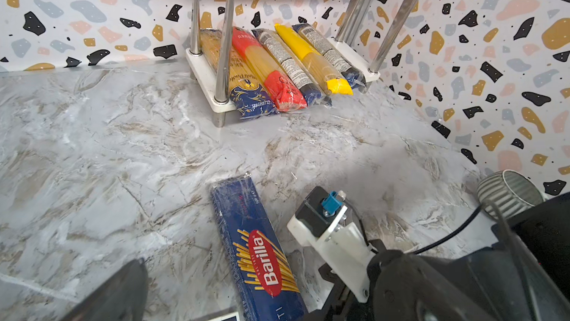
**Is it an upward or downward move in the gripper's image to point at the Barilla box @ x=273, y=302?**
down

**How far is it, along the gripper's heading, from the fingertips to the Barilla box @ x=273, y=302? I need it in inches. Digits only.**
5.3

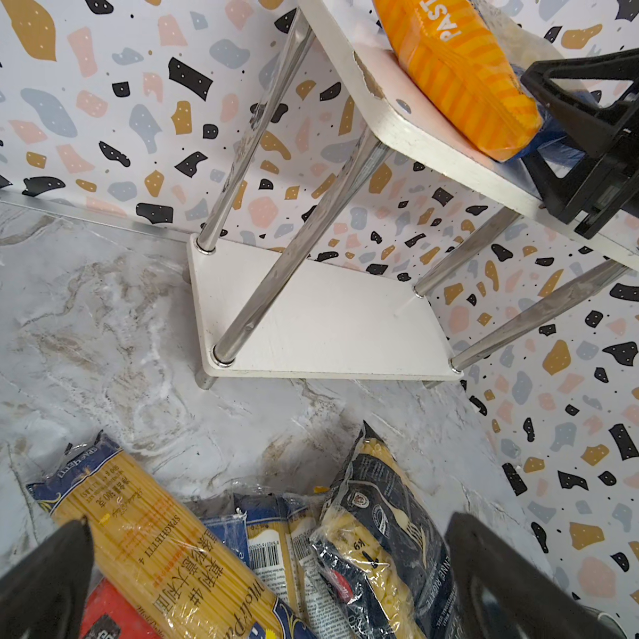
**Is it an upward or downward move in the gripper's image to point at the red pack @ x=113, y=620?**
down

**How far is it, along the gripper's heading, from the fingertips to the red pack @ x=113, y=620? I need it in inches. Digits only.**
3.9

